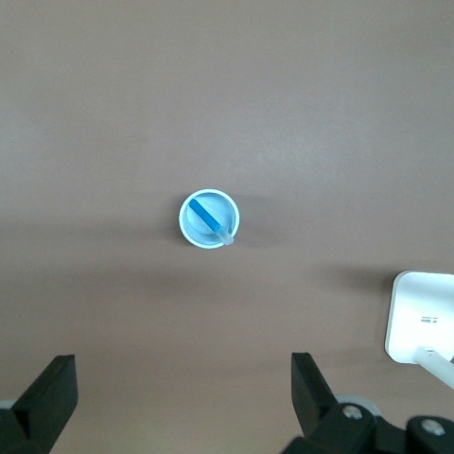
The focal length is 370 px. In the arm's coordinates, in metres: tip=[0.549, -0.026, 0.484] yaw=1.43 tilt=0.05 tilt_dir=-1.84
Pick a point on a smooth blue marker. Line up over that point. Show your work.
Smooth blue marker: at (221, 232)
Spot straight below the gripper: (212, 236)
Offset right in the picture ≈ 0.015 m
Offset up in the picture ≈ 0.008 m
Picture right, in the arm's axes = (cos(yaw), sin(yaw)) = (cos(1.43), sin(1.43)) = (0.140, 0.990)
Picture up, in the arm's axes = (-sin(yaw), cos(yaw)) = (-0.990, 0.140)
Move = offset right · picture right + offset up · picture up = 0.015 · (0.140, 0.990) + 0.008 · (-0.990, 0.140) = (-0.006, 0.016) m
Goal = tip + move = (0.549, -0.026) + (-0.006, 0.016) = (0.543, -0.010) m
Distance to move = √((-0.006)² + 0.016²) = 0.017 m
Lined up to begin with (within 0.02 m)? 0.017 < 0.02, so yes
